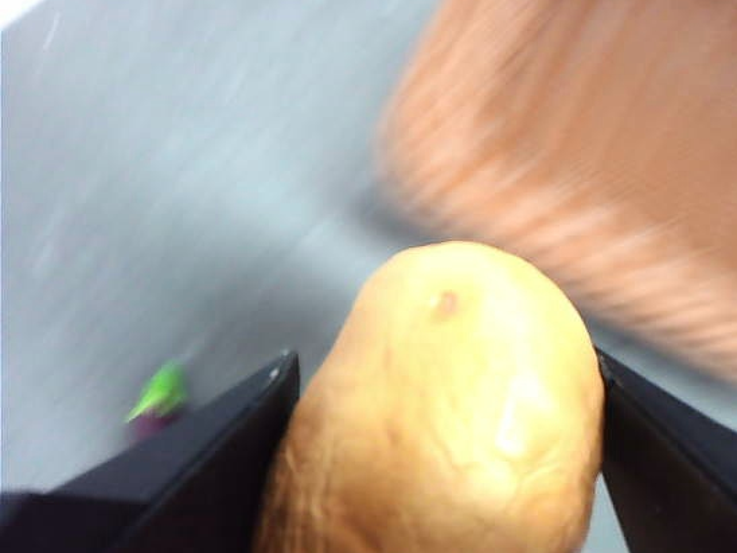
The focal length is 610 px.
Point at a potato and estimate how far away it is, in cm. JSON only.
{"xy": [444, 423], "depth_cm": 8.5}
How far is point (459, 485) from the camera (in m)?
0.081
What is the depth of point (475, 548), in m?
0.080
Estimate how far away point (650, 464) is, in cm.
9.8
